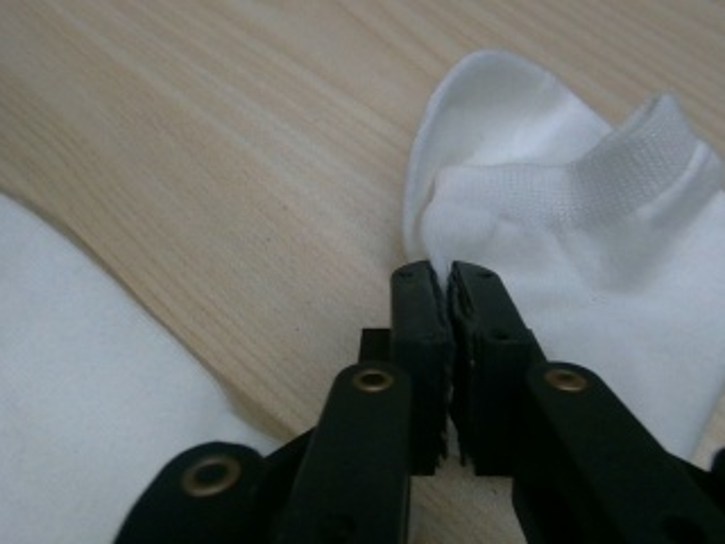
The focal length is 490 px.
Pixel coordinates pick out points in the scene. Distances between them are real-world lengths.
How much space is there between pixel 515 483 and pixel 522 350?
0.069 feet

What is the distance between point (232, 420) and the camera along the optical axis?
109mm

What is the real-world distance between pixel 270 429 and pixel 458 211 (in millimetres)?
61

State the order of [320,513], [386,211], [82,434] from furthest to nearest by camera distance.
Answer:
1. [386,211]
2. [82,434]
3. [320,513]

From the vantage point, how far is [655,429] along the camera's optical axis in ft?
0.28

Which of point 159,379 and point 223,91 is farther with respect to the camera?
point 223,91

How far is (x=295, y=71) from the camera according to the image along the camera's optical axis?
148mm

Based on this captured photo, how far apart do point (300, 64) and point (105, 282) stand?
0.270 ft

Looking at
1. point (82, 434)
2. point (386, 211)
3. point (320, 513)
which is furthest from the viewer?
point (386, 211)

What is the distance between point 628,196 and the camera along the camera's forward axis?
4.23 inches

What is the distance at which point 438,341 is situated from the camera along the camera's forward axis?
0.07m

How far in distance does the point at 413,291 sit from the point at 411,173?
0.111 feet

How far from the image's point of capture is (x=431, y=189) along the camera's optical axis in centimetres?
11.0

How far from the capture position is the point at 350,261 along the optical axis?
12.5cm

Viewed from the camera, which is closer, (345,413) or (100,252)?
(345,413)

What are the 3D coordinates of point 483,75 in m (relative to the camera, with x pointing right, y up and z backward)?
(0.025, 0.041, -0.101)

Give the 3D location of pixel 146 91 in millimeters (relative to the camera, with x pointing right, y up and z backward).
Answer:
(-60, 51, -142)

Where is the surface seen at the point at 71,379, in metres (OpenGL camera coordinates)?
(-0.063, -0.023, -0.111)

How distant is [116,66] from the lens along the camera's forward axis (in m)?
0.15

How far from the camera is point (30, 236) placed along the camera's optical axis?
12.3 cm

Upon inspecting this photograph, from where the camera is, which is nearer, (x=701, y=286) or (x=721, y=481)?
(x=721, y=481)

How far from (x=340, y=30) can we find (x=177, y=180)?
2.78 inches

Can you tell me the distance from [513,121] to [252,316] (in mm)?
78
